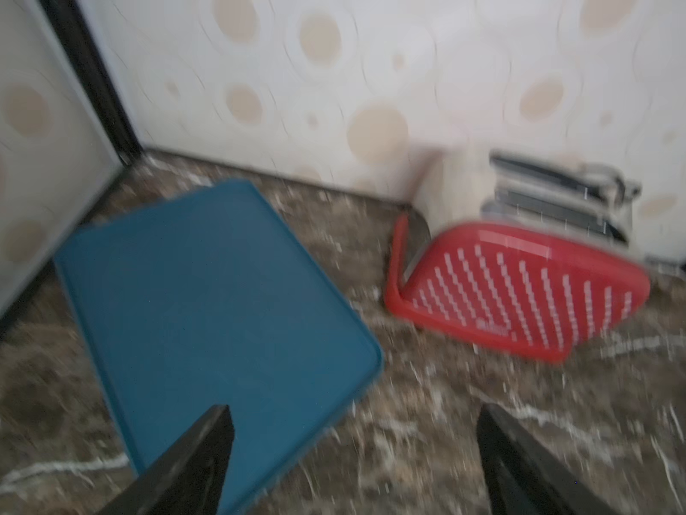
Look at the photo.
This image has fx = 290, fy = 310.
> If you measured from the camera, how much farther would the surface at x=378, y=192 be than the surface at x=71, y=347 in cm?
24.3
> If you measured from the camera, how much farther would the surface at x=146, y=204 be than the surface at x=578, y=39 in cm?
9.3
> If you measured from the camera, how much farther would the surface at x=449, y=132 be than the red toaster seen at x=519, y=290 in cm?
13.8
> what depth is the surface at x=224, y=87 at
Report lengths in cm.
45.6
> What's the distance from my viewpoint to the surface at x=131, y=76 in cm?
46.0
> Say how far the surface at x=224, y=87 is from the red toaster seen at x=519, y=290. Report lengths in cm.
49.8
